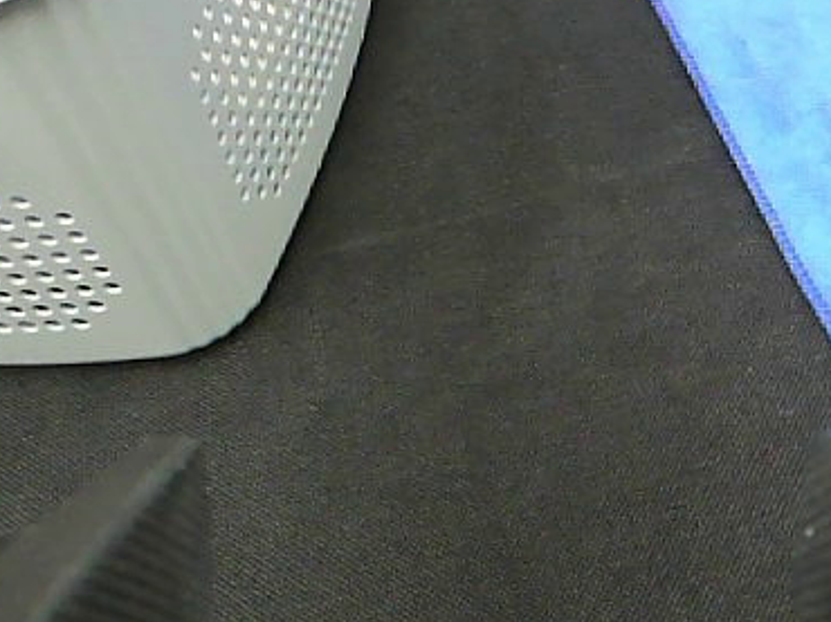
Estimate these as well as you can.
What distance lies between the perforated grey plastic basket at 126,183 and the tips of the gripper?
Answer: 11.0 inches
